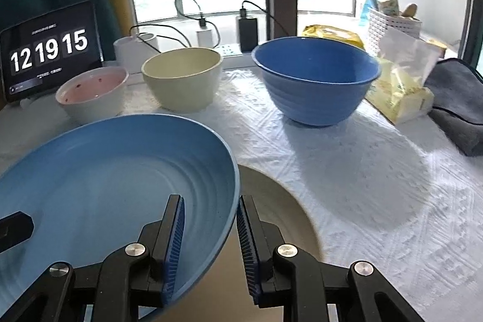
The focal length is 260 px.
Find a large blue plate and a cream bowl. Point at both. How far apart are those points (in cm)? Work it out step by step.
Large blue plate: pixel (105, 194), depth ≈ 16.8 cm
Cream bowl: pixel (183, 78), depth ≈ 31.3 cm
Difference in the image plane ≈ 12.1 cm
Depth difference = 31.3 - 16.8 = 14.5 cm
Straight-line distance = √(difference in the image plane² + depth difference²) = √(12.1² + 14.5²) = 18.9 cm
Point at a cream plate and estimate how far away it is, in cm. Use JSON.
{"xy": [298, 224], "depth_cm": 17.5}
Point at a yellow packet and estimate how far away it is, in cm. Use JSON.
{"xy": [398, 88], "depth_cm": 27.9}
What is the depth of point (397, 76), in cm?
28.9
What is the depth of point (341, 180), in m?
0.237
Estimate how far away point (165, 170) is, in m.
0.176
